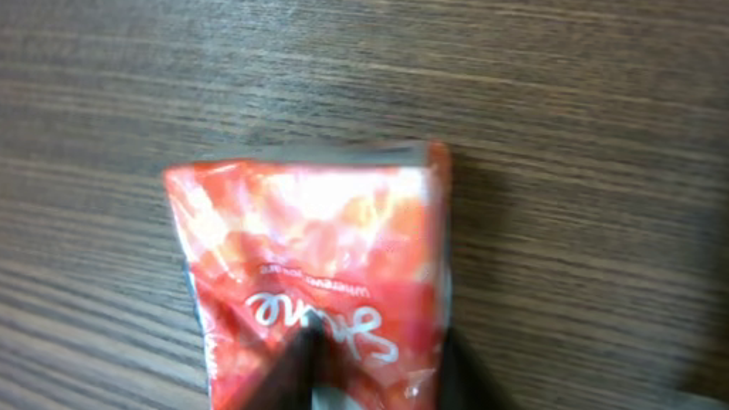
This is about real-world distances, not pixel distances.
Any idea how far pixel x=151, y=128 is from pixel x=546, y=88?
Answer: 9.5 centimeters
Now find how far pixel x=148, y=158 is from pixel x=396, y=73.
Answer: 6.8 centimeters
What's the camera's distance to pixel x=151, y=128?
Answer: 11.8 centimeters
